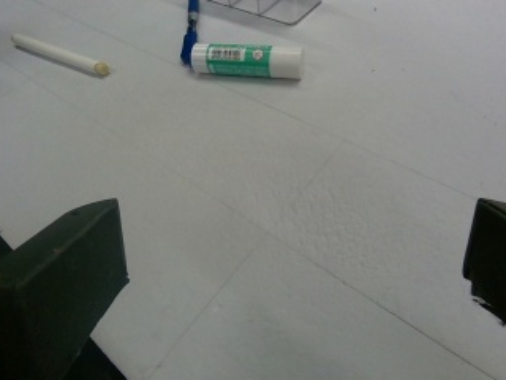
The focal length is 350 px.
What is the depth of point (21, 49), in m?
0.375
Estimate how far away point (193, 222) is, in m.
0.227
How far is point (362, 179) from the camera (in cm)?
23.2
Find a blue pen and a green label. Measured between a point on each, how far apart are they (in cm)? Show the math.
Blue pen: at (188, 30), depth ≈ 34.4 cm
Green label: at (245, 62), depth ≈ 28.8 cm
Gap across the image ≈ 8.0 cm
Depth gap = 34.4 − 28.8 = 5.6 cm
Distance = √(gap across the image² + depth gap²) = √(8.0² + 5.6²) = 9.8 cm
